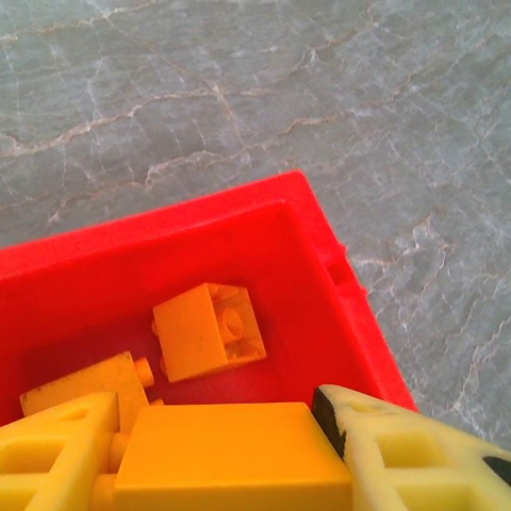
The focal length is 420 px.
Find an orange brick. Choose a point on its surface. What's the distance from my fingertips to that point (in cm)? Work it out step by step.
Where the fingertips would meet: at (225, 411), depth ≈ 9.4 cm
Orange brick: at (231, 468), depth ≈ 6.1 cm
Ahead = object depth − fingertip depth = 6.1 − 9.4 = -3.3 cm
Right of the fingertips ≈ 0.0 cm
Down from the fingertips ≈ -0.4 cm
Distance = √(ahead² + right² + down²) = √((-3.3)² + 0.0² + (-0.4)²) = 3.3 cm
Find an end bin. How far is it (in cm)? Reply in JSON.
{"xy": [353, 309], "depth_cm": 11.6}
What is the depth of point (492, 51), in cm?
27.4
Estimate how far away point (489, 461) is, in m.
0.06
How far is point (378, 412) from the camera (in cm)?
7.7
